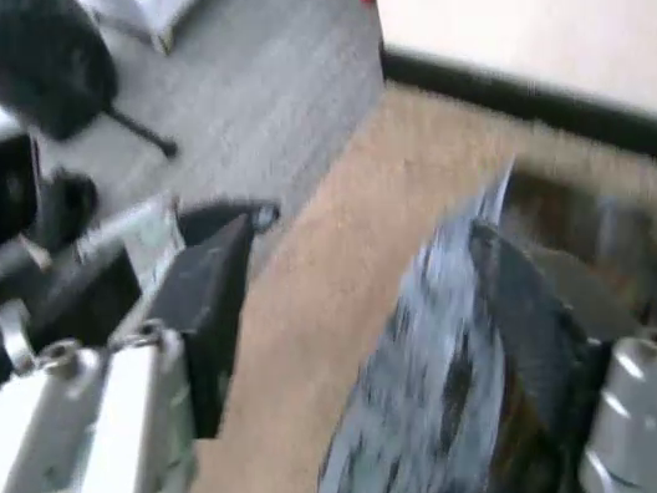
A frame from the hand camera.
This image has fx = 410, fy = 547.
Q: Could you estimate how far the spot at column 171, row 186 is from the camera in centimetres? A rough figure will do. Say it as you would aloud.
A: eighty centimetres
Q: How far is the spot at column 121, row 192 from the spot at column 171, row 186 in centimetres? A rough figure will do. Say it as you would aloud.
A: eleven centimetres
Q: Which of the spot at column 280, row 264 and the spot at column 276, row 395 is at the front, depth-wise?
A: the spot at column 276, row 395
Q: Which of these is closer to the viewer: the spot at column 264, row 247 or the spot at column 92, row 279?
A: the spot at column 92, row 279
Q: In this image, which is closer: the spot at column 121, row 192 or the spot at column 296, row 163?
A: the spot at column 296, row 163
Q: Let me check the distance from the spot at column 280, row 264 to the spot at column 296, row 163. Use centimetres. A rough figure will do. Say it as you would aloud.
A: sixteen centimetres
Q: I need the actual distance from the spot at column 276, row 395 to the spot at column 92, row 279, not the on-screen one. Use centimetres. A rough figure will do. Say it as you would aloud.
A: thirty-five centimetres
